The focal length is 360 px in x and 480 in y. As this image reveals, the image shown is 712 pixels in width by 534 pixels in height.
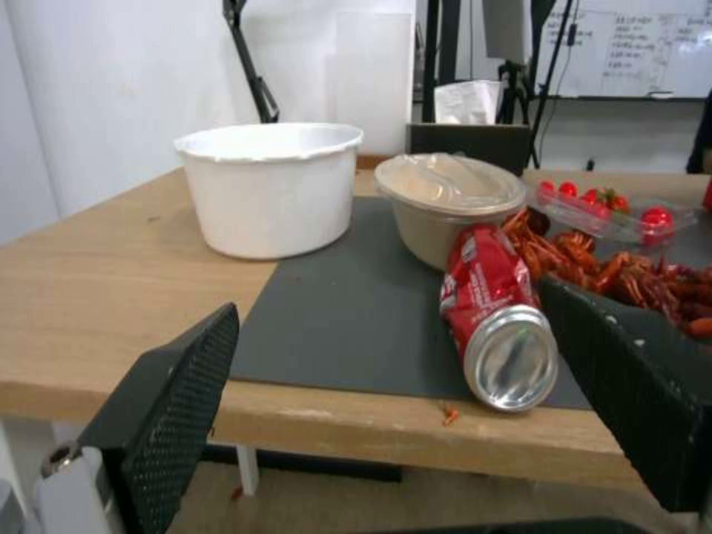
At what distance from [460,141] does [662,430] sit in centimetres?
67.4

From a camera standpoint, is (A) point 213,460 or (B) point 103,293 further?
(A) point 213,460

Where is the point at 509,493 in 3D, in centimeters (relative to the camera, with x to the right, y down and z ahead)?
(47.2, 51.3, 110.0)

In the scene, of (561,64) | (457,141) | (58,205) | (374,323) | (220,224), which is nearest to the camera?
(374,323)

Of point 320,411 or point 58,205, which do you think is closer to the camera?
point 320,411

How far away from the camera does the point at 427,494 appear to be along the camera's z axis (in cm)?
109.3

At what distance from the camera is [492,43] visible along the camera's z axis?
147.4 cm

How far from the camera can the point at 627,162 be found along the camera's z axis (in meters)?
2.553

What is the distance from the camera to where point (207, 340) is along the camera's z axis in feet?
0.324

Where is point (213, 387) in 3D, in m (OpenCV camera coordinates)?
(-0.040, 0.025, 0.102)

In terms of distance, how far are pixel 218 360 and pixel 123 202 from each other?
22.44 inches

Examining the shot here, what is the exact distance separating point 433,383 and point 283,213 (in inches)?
8.32

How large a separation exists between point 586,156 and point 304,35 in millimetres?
2516

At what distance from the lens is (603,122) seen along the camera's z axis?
2477 mm

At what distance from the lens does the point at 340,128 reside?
20.27 inches

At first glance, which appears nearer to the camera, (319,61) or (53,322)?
(53,322)

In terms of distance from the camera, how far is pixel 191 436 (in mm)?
89

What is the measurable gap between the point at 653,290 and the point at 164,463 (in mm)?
366

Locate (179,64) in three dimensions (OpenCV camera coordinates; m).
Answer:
(-0.399, -0.350, 0.814)

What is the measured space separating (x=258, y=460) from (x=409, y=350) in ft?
3.378

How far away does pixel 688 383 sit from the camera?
2.70 inches

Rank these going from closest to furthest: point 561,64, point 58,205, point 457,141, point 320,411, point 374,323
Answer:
point 320,411
point 374,323
point 457,141
point 58,205
point 561,64

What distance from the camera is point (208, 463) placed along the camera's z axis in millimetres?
1164
